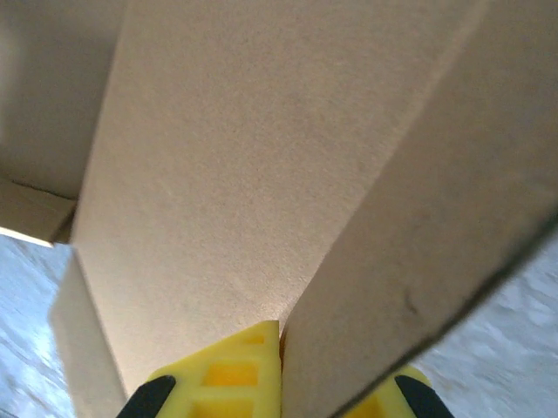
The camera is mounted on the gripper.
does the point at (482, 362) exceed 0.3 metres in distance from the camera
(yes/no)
No.
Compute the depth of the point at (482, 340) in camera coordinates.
I'd say 0.202 metres.
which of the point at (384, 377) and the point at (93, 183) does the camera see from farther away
It's the point at (93, 183).
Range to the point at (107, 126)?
Depth: 0.171 metres.
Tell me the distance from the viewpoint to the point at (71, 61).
0.173 metres.
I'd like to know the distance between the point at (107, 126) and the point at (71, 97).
0.031 metres or so.
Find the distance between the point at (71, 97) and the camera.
Depth: 0.180 metres.
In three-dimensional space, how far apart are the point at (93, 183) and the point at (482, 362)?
About 0.248 metres.
